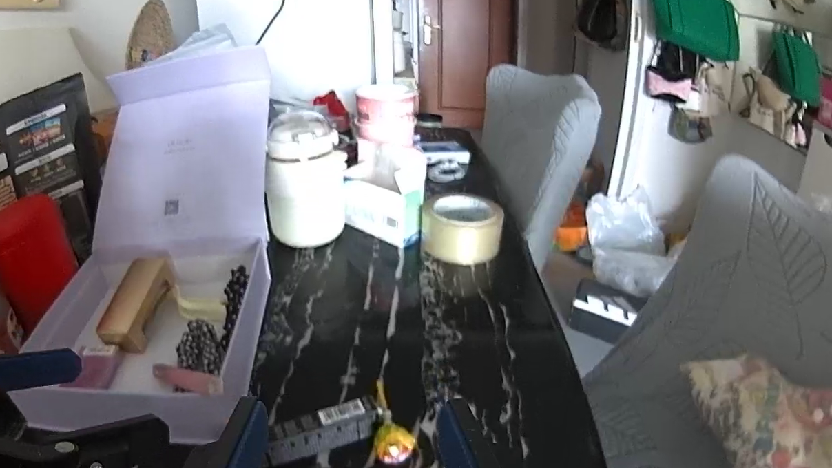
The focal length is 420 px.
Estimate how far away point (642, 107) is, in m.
1.421
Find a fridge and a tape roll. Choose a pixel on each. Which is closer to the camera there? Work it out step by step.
Fridge: at (328, 38), depth ≈ 91.5 cm
Tape roll: at (463, 227), depth ≈ 47.3 cm
Comparison: 47.3 < 91.5
Closer to the camera: tape roll
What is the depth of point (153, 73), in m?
0.456
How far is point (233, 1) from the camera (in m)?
0.861
